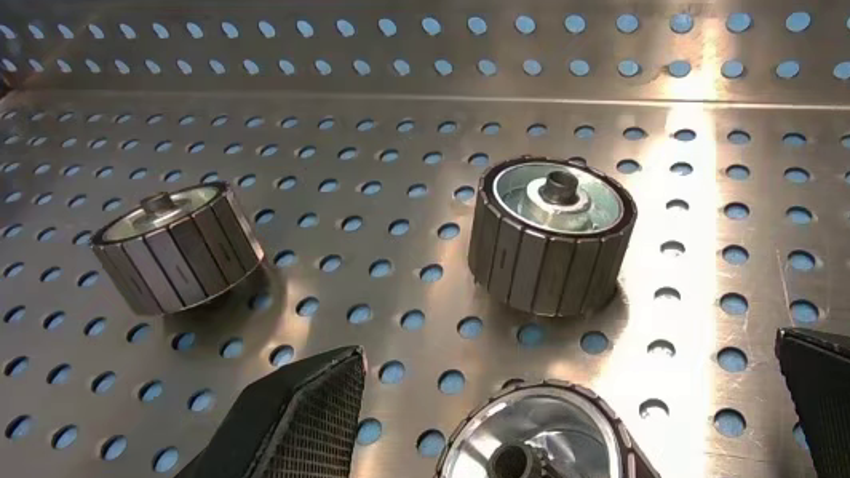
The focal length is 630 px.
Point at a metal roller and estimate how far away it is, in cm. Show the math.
Position in the image: (552, 221)
Edge pixels: (526, 311), (569, 162)
Span in pixels = √((569 - 526)² + (311 - 162)²) = 155 px
Real span ≈ 3.8 cm
Distance from the camera = focal length × real span / span in pixels = 630 × 3.8 / 155 = 15.4 cm
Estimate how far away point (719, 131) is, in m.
0.20
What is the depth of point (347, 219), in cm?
19.6
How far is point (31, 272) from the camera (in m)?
0.20
